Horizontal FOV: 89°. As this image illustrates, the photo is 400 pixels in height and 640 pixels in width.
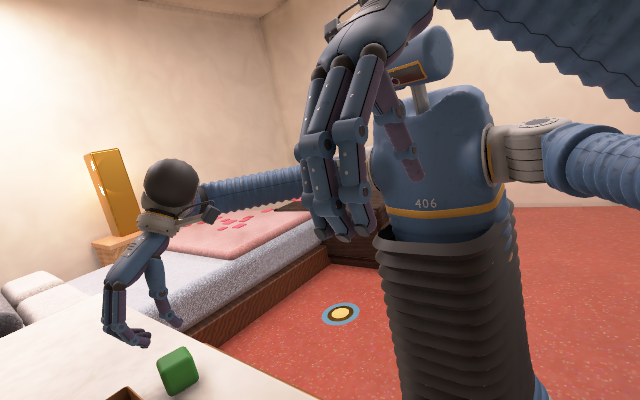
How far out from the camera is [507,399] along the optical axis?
0.842 metres

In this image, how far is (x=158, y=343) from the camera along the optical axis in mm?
676

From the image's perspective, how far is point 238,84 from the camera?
4452 millimetres

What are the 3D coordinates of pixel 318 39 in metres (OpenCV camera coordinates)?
(-0.020, -2.091, 4.248)

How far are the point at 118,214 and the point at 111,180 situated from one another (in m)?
0.314

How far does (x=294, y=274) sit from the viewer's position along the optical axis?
2.645 metres

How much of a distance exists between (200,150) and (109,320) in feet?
12.460

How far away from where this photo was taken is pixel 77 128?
3.057m

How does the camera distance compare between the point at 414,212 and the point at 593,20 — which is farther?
the point at 414,212

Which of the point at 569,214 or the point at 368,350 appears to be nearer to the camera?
the point at 368,350

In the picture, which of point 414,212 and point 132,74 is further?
point 132,74

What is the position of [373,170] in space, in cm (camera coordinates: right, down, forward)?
(15.1, -8.4, 92.3)

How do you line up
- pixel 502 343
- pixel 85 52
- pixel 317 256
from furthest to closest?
pixel 85 52
pixel 317 256
pixel 502 343

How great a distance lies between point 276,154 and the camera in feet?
16.214

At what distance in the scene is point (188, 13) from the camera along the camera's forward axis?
3931mm

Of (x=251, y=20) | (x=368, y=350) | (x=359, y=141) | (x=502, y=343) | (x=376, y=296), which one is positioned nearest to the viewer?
(x=359, y=141)

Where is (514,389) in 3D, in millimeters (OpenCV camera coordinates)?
(518, 505, 868)

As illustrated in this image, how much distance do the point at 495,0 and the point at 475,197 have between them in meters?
0.616

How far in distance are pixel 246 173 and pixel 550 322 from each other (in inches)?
146.51

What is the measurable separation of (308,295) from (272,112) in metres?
3.204

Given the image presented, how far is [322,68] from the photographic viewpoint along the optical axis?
0.222 m

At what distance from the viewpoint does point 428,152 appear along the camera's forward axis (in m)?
0.817

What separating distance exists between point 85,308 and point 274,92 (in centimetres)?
444.7
